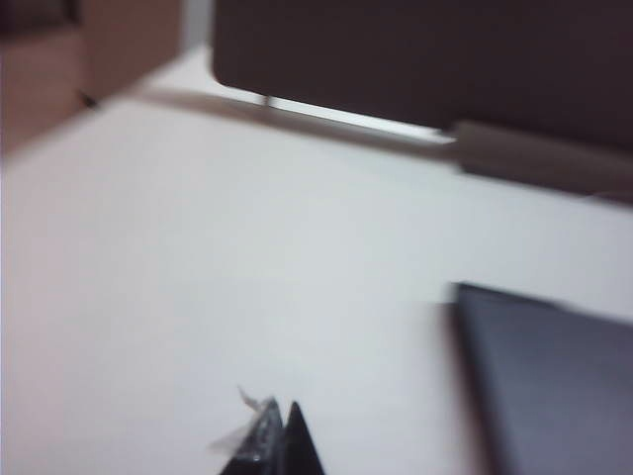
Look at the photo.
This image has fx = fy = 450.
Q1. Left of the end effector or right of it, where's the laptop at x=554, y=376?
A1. right

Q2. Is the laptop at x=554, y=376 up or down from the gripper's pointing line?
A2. down

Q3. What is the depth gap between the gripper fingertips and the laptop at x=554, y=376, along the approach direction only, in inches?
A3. 6

